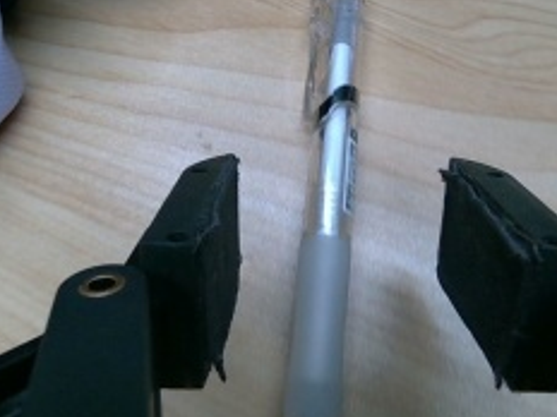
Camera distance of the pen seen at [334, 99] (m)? ~0.132 m.
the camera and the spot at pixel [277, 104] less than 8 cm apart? No.
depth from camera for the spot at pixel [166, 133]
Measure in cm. ~14.1 cm.
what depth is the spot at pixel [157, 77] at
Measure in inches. ~5.9 in.
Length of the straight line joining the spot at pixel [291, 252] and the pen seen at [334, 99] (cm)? ~4.1 cm.
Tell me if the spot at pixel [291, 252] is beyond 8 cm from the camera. Yes.
